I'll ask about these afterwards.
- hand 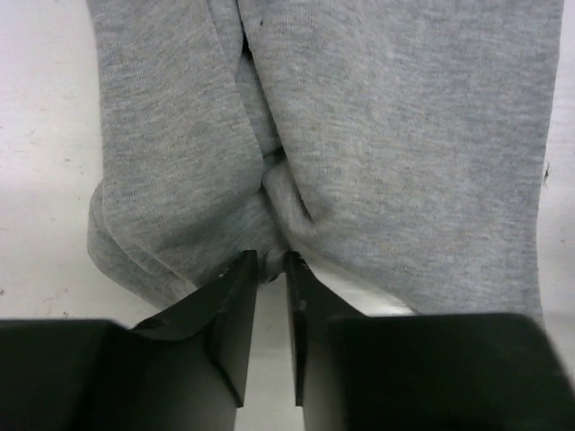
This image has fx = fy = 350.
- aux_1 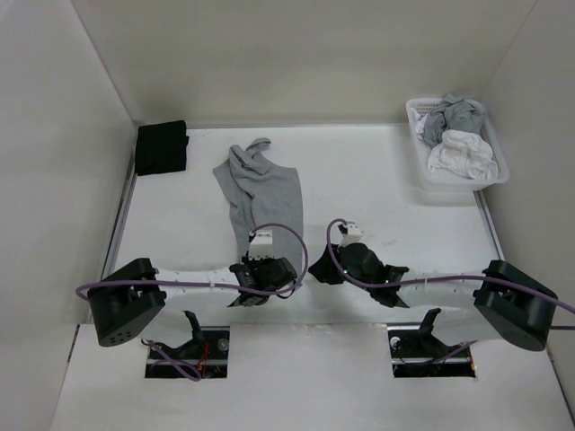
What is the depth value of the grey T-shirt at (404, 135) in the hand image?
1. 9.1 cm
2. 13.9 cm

2.

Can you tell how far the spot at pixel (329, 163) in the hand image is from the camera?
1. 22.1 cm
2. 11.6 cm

2.

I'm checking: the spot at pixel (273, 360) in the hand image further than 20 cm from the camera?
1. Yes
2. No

2.

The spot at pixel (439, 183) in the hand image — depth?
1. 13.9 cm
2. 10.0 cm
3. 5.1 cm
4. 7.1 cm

1.

